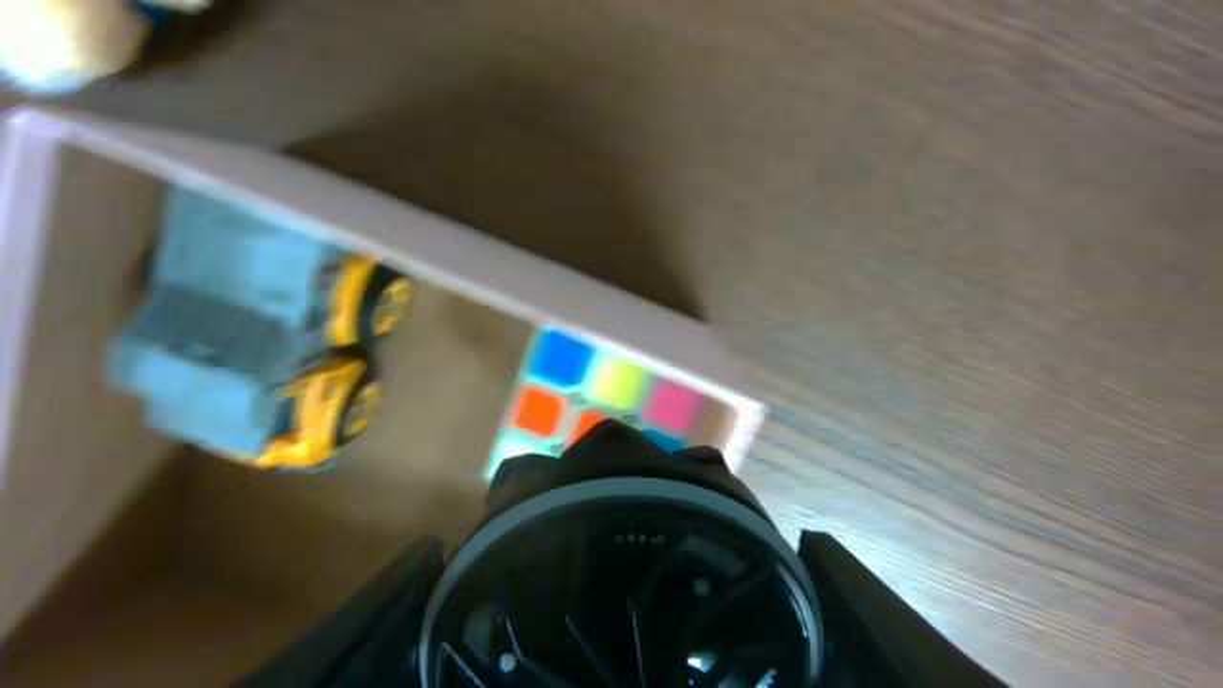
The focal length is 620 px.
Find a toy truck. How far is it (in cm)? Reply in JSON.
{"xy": [243, 344], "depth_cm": 18.2}
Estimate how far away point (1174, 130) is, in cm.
22.8
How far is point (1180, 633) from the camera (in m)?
0.270
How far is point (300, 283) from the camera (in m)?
0.185
